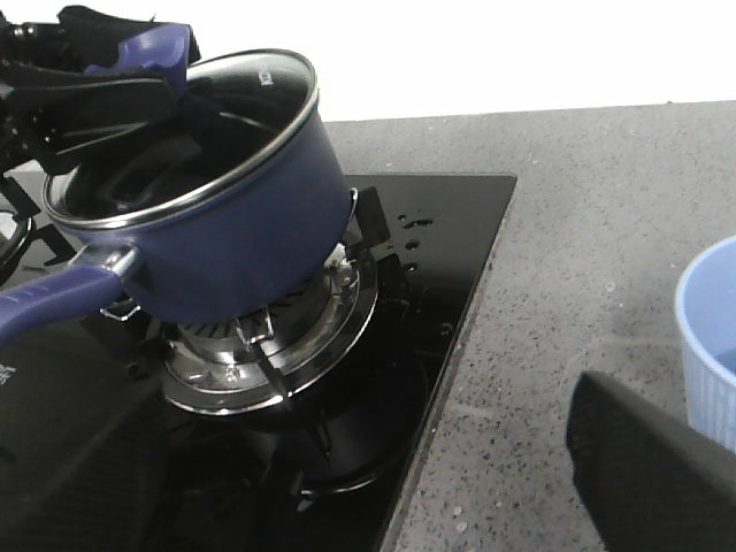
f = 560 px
Operator: Tell me how far into the scene the pale blue container at (713, 334) sits, measured from the camera. (in centimeters) Format: JSON
Robot: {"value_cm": 23.7}
Operator: from the fingertips, is the pot at (231, 242) under 40 cm away
Format: JSON
Robot: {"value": true}
Operator: What's the left-right separation from the fingertips to the pale blue container at (713, 334) (centimeters)? Format: JSON Count right as positive.
Robot: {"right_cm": 14.3}
